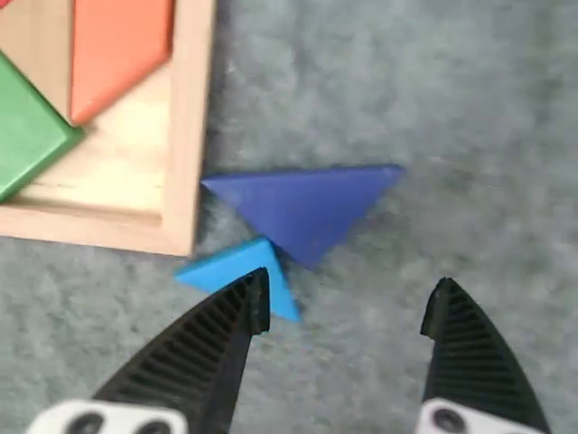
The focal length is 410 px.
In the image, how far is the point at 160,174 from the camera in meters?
0.137

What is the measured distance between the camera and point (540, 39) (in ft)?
0.444

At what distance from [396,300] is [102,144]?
11.7cm

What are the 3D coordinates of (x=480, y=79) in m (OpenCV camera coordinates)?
(0.061, -0.046, 0.137)

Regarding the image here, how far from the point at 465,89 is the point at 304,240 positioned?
0.074 m

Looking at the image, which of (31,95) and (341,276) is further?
(341,276)

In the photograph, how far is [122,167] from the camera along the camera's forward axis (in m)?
0.136

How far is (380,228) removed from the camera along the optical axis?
0.147 metres

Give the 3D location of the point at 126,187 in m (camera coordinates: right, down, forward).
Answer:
(-0.057, -0.010, 0.137)

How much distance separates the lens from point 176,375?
0.084m

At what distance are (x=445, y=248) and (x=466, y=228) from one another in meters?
0.010

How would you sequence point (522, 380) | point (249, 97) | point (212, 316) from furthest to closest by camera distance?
point (249, 97), point (212, 316), point (522, 380)

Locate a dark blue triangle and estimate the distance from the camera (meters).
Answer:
[302,208], 0.136 meters

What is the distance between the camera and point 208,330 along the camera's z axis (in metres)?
0.099

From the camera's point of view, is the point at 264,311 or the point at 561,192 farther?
the point at 561,192

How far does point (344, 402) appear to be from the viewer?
0.542 ft

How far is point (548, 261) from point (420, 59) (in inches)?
3.57

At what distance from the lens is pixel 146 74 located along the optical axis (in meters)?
0.124
